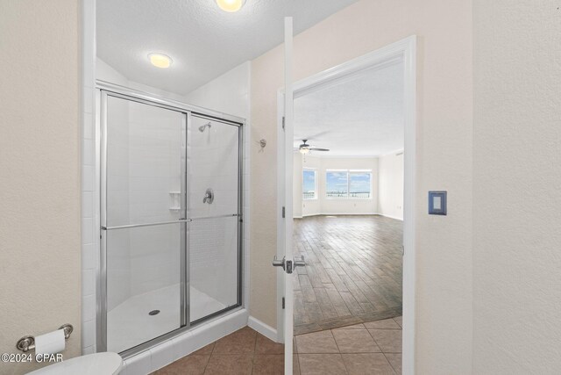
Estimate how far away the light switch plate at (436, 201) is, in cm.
111.7
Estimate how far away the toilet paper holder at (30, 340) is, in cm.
99.4
